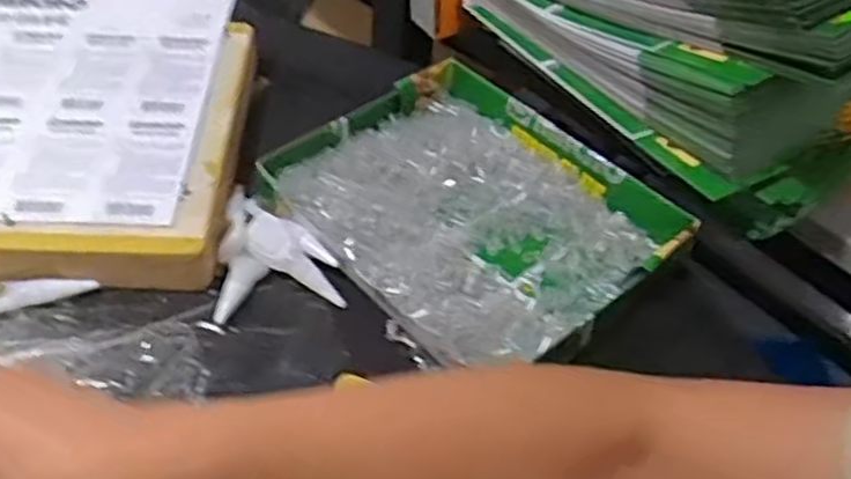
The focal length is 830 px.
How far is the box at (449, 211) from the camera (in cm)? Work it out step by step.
Edges: (339, 119), (580, 345)
Physical span ≈ 24.4 cm
Apparent span = √((580 - 339)² + (345 - 119)²) = 330 px
Distance from the camera = focal length · physical span / apparent span = 830 · 24.4 / 330 = 61.4 cm
